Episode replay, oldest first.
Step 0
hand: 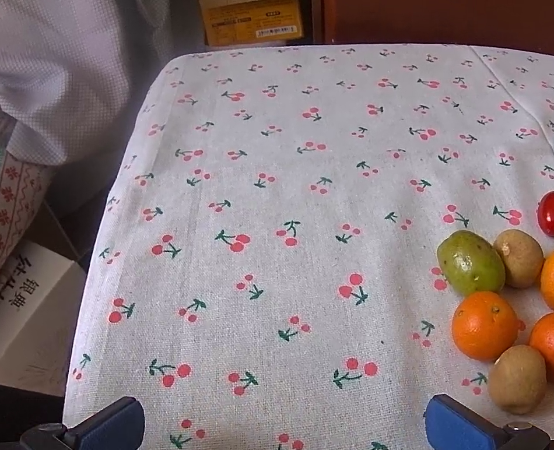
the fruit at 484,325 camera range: 15.7 centimetres.
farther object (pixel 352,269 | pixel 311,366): Pixel 352,269.
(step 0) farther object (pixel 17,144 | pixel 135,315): Pixel 17,144.
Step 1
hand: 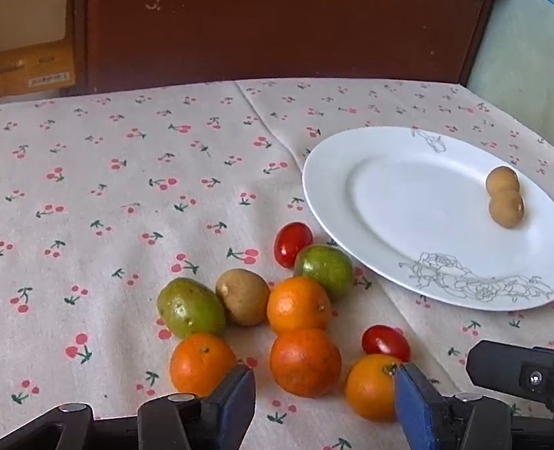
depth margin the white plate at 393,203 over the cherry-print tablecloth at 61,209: 4.5 centimetres.
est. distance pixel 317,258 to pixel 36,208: 18.1 centimetres.
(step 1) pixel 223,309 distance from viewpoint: 22.9 centimetres.
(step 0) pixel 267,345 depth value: 18.2 centimetres.
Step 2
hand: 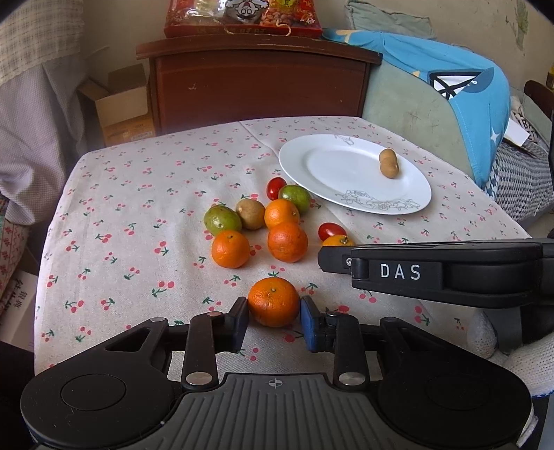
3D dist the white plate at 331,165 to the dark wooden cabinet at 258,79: 24.1 centimetres.
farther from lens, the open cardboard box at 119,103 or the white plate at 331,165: The open cardboard box.
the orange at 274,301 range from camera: 14.0 centimetres.
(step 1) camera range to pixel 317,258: 25.2 centimetres.
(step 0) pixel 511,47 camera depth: 39.5 centimetres.
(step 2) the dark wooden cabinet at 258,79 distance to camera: 43.1 centimetres.
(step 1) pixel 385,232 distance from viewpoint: 30.9 centimetres.
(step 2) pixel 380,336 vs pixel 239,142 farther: Pixel 239,142.
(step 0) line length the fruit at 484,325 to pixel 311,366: 7.4 centimetres.
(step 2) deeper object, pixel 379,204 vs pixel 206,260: Pixel 379,204.
